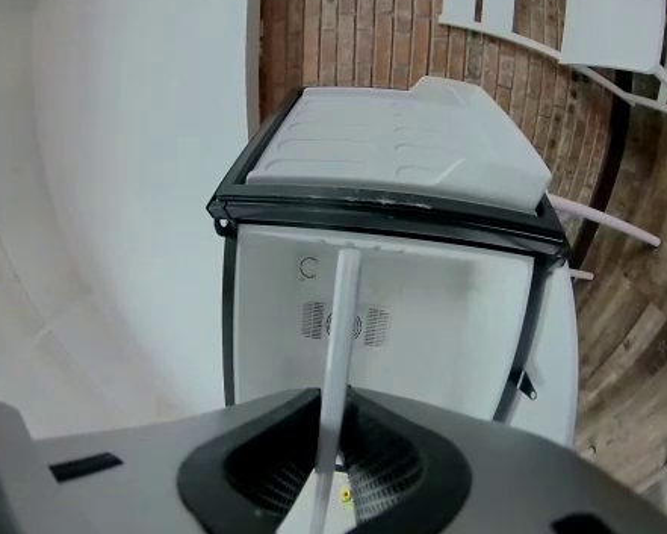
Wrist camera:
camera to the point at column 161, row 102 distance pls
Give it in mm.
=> 615 mm
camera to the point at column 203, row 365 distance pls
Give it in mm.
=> 1418 mm
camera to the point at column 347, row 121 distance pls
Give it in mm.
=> 364 mm
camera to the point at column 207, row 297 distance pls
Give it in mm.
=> 1064 mm
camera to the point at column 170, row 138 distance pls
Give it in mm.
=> 685 mm
